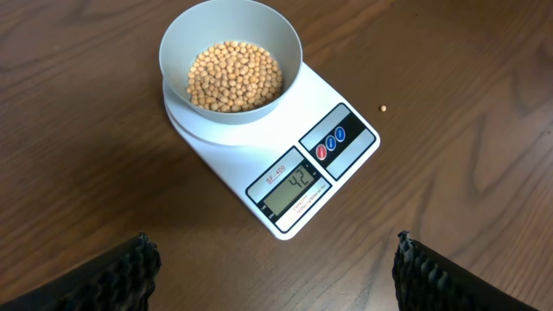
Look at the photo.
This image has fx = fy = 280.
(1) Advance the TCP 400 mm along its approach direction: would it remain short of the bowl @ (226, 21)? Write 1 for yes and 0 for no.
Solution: 0
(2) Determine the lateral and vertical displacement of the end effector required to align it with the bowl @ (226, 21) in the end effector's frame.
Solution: It's 5.1 cm to the left and 7.0 cm up.
